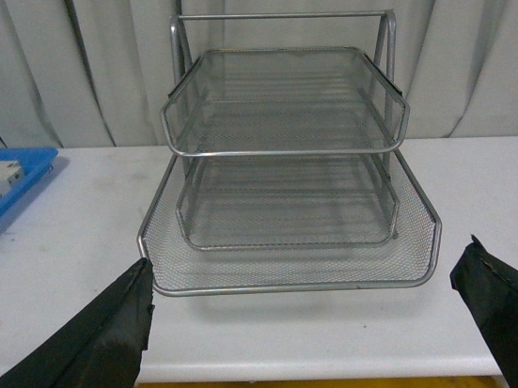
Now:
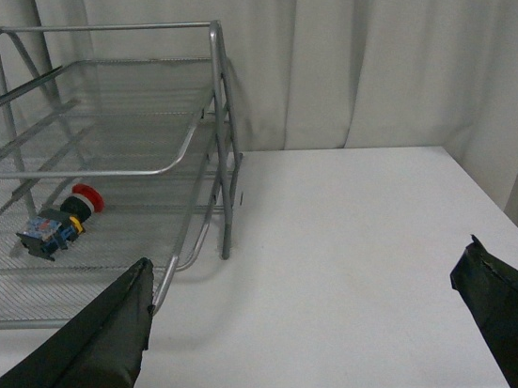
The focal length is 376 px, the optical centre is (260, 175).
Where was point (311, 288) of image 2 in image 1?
hidden
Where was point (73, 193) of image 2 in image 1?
moved
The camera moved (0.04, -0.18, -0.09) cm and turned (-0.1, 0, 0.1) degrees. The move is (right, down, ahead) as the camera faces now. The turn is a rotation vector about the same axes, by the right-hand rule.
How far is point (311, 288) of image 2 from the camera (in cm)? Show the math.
Same point in image 1: hidden, so can't triangulate
Estimated depth ≈ 42.8 cm
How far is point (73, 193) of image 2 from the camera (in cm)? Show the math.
Same point in image 1: it moved, so can't triangulate
Estimated depth ≈ 40.0 cm
